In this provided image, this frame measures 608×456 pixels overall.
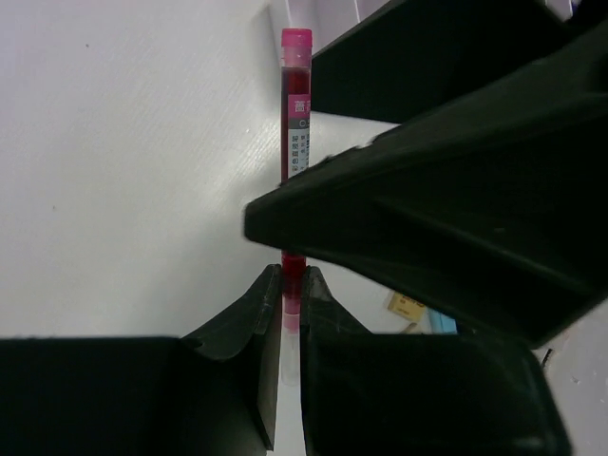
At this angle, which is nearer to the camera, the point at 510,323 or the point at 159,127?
the point at 510,323

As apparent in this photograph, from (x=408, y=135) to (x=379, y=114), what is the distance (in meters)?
0.08

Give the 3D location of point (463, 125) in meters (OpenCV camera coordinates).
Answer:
(0.027, -0.019, 0.065)

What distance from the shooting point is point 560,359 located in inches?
16.52

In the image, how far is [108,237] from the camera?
320 millimetres

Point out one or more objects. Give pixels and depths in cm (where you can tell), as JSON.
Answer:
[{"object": "pink pen", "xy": [296, 133], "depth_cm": 11.7}, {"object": "organizer", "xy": [332, 13]}]

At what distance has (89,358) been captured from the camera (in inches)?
1.34

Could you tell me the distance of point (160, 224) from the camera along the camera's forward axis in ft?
1.08

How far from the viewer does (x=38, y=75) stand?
30.7cm

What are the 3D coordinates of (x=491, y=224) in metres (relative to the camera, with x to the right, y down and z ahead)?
(0.039, -0.002, 0.078)

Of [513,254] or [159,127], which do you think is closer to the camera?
[513,254]

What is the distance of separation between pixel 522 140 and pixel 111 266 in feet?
1.09

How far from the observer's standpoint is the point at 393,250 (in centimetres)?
9.1

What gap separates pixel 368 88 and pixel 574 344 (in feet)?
1.45

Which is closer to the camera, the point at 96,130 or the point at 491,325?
the point at 491,325

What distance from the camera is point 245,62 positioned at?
0.34 metres

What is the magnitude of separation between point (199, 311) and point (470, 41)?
11.59 inches

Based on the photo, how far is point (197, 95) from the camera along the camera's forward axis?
0.34m
